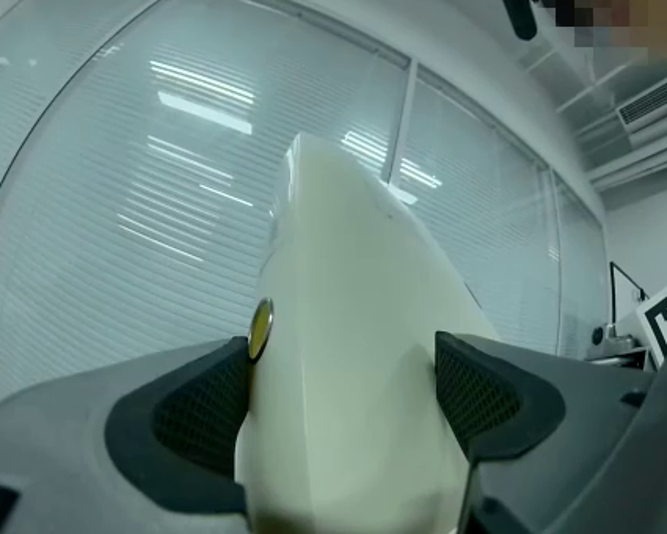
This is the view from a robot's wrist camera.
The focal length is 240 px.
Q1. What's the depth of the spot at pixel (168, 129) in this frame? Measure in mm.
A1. 483

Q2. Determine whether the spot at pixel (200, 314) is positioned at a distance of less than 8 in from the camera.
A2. No.

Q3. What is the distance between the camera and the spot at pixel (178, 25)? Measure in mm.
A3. 476

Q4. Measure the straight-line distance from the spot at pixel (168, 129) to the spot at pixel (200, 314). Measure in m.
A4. 0.485

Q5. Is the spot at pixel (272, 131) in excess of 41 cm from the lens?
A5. Yes.

